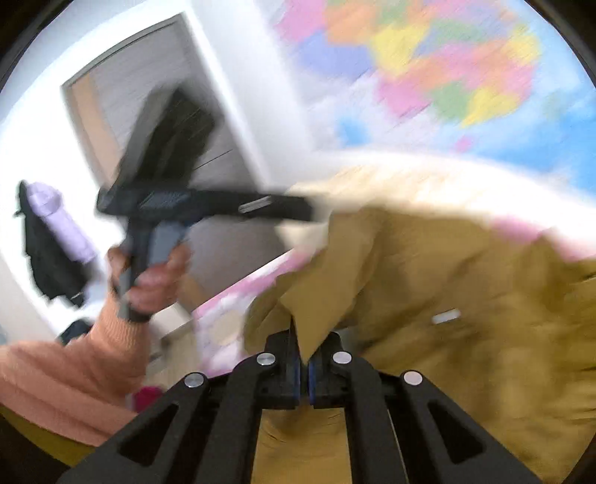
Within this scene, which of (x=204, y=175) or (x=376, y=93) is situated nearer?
(x=376, y=93)

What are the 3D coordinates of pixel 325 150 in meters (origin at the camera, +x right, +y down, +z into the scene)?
(0.081, -0.303, 0.619)

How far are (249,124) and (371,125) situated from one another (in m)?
0.822

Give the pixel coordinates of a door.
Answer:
[123,123]

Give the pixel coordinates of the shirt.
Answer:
(428, 283)

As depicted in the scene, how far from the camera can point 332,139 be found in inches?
22.00

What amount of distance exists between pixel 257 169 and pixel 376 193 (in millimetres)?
1090

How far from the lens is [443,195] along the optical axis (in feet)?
0.893

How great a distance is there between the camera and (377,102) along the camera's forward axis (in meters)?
0.354

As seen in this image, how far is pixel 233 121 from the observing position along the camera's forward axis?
3.661 feet

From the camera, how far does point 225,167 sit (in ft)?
4.040

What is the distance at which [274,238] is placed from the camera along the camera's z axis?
153.1 centimetres

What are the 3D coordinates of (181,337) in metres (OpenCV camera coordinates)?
(-0.981, 0.704, 1.653)

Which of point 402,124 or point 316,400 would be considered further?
point 402,124

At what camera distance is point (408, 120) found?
324 mm

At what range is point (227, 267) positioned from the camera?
1490mm

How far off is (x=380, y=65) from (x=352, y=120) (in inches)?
6.69

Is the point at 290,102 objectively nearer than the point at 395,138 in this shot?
No

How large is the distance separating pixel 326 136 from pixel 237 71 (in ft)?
1.993
